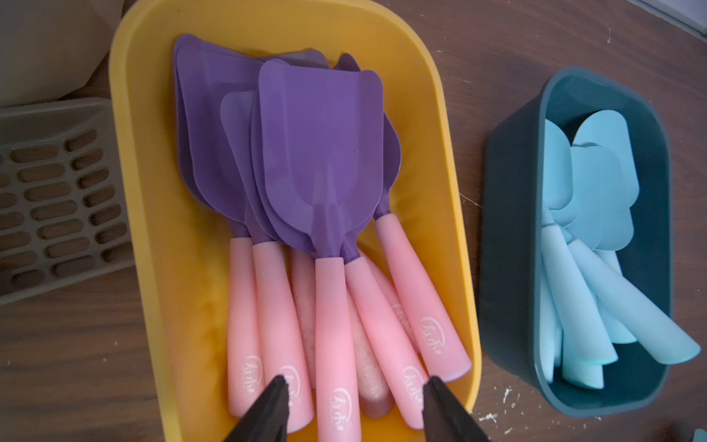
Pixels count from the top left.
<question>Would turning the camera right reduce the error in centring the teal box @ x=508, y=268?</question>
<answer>Yes</answer>
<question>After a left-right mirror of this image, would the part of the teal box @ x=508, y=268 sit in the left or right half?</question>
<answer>Left</answer>
